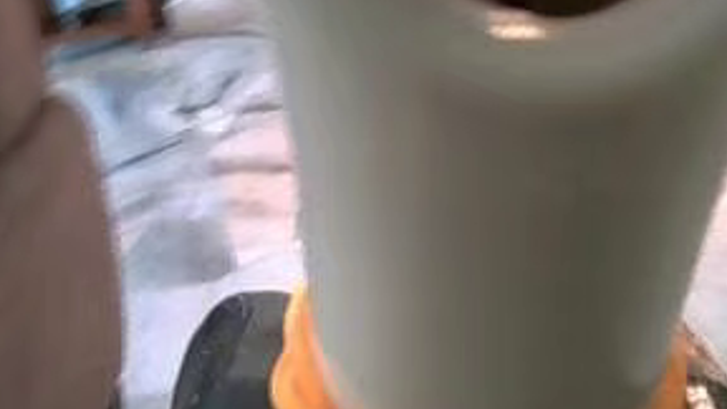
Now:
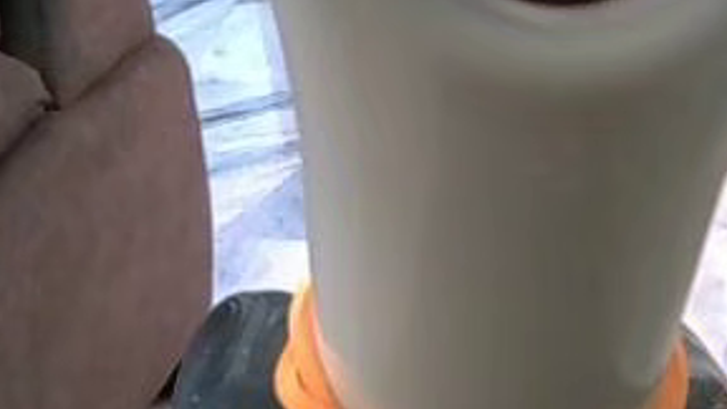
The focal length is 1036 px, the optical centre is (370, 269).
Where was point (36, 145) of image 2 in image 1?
out of view
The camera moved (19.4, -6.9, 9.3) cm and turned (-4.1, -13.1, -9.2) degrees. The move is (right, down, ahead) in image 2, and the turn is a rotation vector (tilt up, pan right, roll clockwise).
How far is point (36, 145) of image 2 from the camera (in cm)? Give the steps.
In image 1: out of view, so can't triangulate
Depth by eye ≈ 95.4 cm
